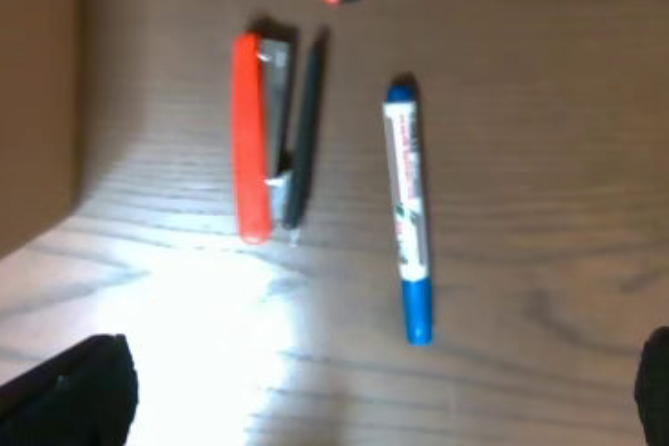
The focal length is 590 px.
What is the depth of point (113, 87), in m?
0.298
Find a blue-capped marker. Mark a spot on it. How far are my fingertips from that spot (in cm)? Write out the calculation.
Where the fingertips would meet: at (381, 378), depth ≈ 9.5 cm
Blue-capped marker: at (401, 135), depth ≈ 29.4 cm
Forward = object depth - fingertip depth = 29.4 - 9.5 = 19.9 cm
Right of the fingertips ≈ 1.0 cm
Down from the fingertips ≈ -4.9 cm
Distance = √(forward² + right² + down²) = √(19.9² + 1.0² + (-4.9)²) = 20.5 cm
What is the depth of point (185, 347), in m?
0.328
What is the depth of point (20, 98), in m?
0.250
